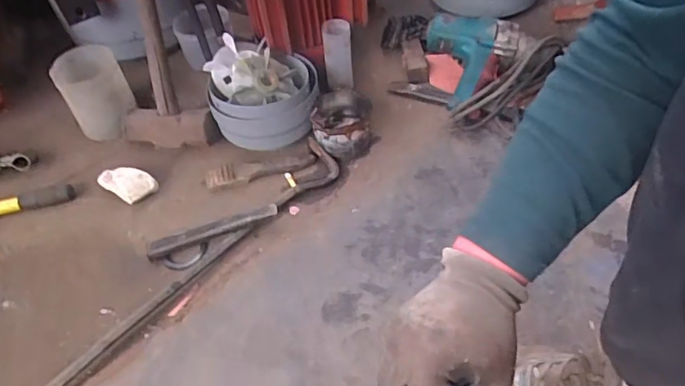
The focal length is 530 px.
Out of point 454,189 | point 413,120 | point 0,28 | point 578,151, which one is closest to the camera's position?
point 578,151

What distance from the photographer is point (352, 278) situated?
2.469 feet

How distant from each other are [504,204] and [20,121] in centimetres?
100.4

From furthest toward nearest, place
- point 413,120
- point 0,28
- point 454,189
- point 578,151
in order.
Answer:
point 0,28
point 413,120
point 454,189
point 578,151

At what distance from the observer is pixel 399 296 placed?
723mm

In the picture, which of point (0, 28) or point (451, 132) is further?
point (0, 28)

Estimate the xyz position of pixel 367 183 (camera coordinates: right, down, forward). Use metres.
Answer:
(0.041, -0.016, 0.875)

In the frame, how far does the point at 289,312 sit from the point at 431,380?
400 mm

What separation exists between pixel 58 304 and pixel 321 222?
1.336 feet

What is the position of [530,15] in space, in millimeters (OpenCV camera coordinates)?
(404, -381, 1139)

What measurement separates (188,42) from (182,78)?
0.10 m

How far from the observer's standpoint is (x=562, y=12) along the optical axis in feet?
3.72

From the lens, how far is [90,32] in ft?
3.50

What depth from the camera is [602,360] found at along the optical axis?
518 mm

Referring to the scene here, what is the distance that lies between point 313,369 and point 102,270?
37.6cm

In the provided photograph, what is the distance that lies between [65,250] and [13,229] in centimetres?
10.9

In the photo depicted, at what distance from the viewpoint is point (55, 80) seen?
91.8 centimetres

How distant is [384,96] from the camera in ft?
3.31

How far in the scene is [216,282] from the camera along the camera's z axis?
0.77 m

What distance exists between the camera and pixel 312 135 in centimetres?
90.8

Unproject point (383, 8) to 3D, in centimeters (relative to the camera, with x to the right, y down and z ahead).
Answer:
(9.0, -40.1, 115.0)

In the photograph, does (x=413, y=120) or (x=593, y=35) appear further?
(x=413, y=120)

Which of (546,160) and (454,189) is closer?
(546,160)
